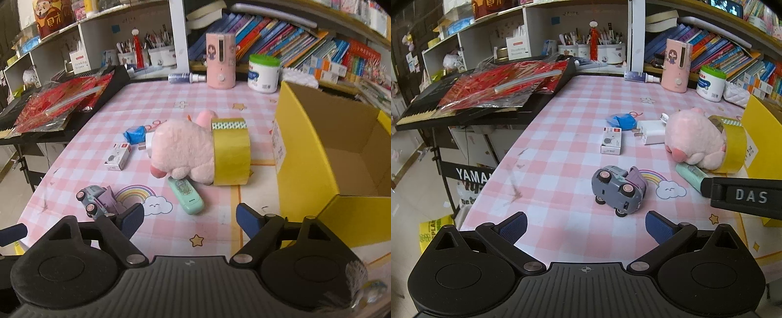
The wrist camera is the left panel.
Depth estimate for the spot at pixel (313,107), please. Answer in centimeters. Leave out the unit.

24.8

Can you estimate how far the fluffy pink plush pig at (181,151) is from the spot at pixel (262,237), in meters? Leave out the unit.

0.162

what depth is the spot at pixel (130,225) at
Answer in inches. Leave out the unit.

4.3

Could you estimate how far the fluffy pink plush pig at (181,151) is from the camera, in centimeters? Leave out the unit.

22.1

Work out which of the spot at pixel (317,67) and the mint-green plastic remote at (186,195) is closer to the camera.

mint-green plastic remote at (186,195)

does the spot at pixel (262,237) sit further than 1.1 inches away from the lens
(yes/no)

Yes.

